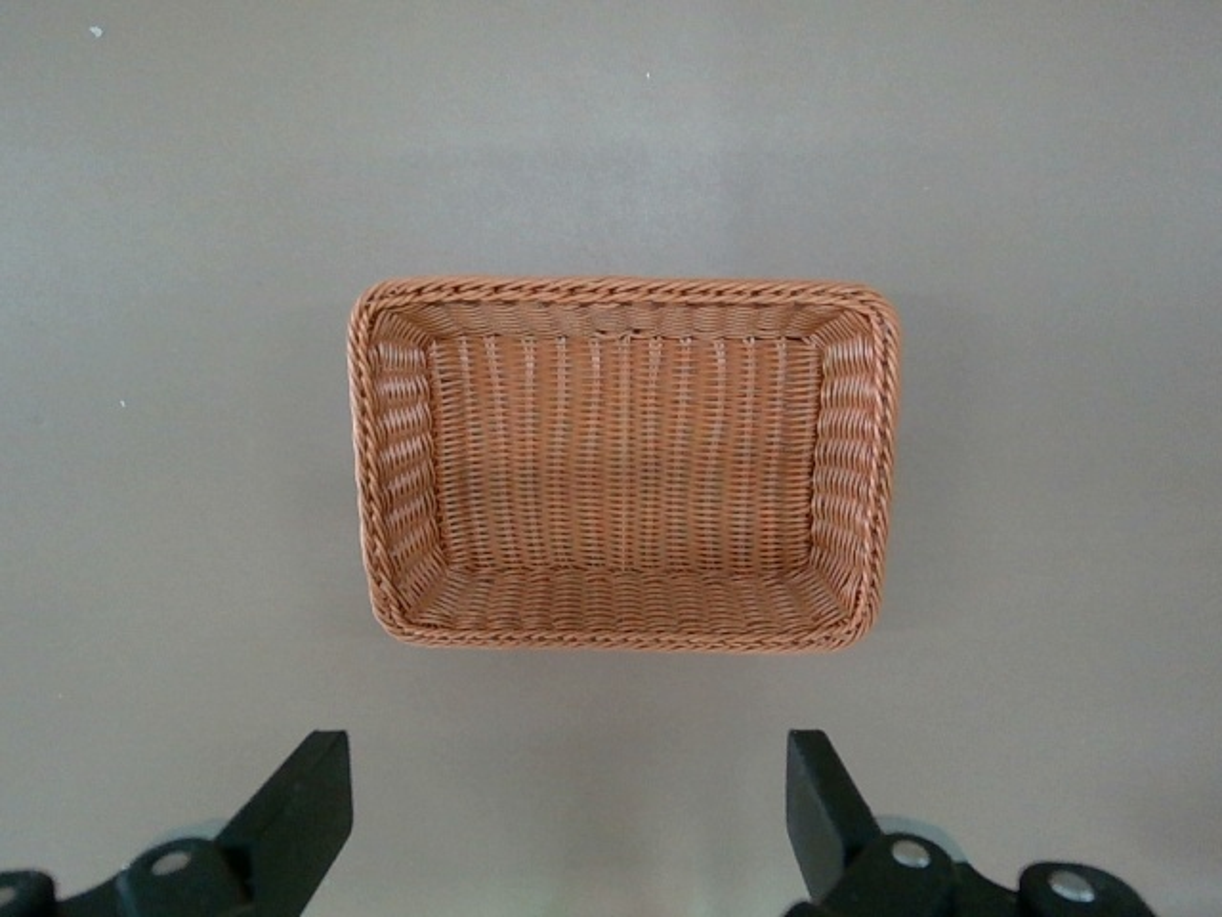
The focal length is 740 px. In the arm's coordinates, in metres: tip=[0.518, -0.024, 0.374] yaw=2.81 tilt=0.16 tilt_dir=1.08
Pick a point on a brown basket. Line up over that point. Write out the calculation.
Brown basket: at (604, 459)
Where the gripper would land: (615, 424)
Gap right in the picture ≈ -0.009 m
Gap up in the picture ≈ -0.025 m
Picture right, in the arm's axes = (cos(yaw), sin(yaw)) = (cos(2.81), sin(2.81)) = (-0.946, 0.326)
Picture up, in the arm's axes = (-sin(yaw), cos(yaw)) = (-0.326, -0.946)
Move = gap right · picture right + gap up · picture up = -0.009 · (-0.946, 0.326) + (-0.025) · (-0.326, -0.946) = (0.017, 0.021) m
Goal = tip + move = (0.518, -0.024) + (0.017, 0.021) = (0.535, -0.003) m
Length of the move = √(0.017² + 0.021²) = 0.027 m
Already lined up (within 0.02 m)? 0.027 ≥ 0.02, so no
